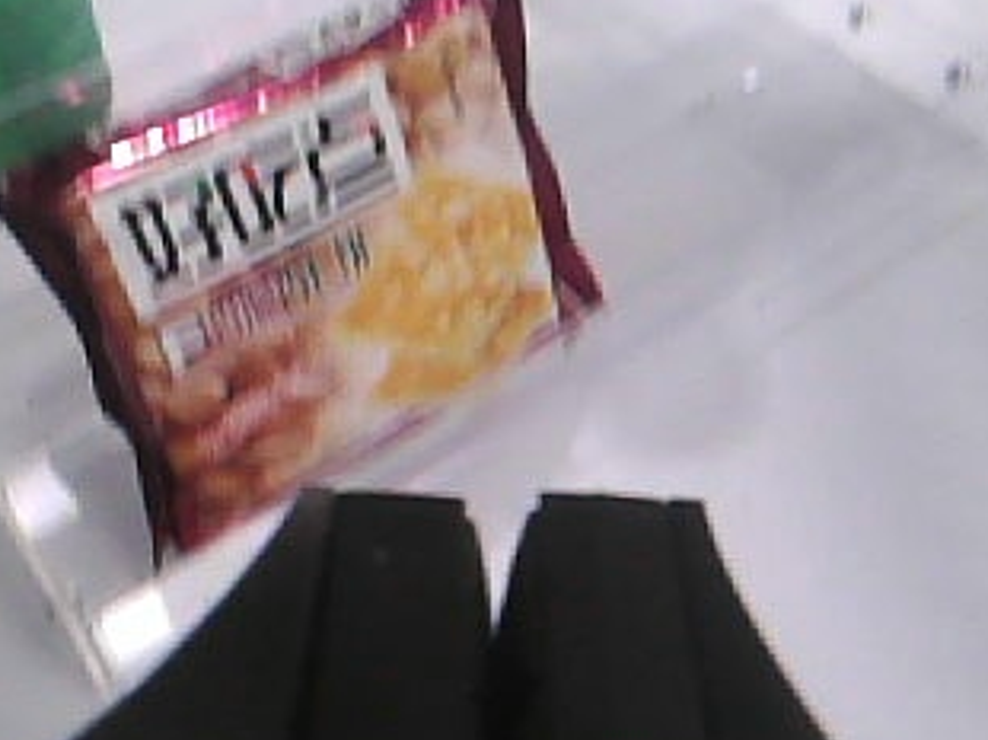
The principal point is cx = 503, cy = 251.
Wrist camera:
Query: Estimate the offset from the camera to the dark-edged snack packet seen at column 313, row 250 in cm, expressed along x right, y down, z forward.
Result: (-4.7, 0.0, 38.9)
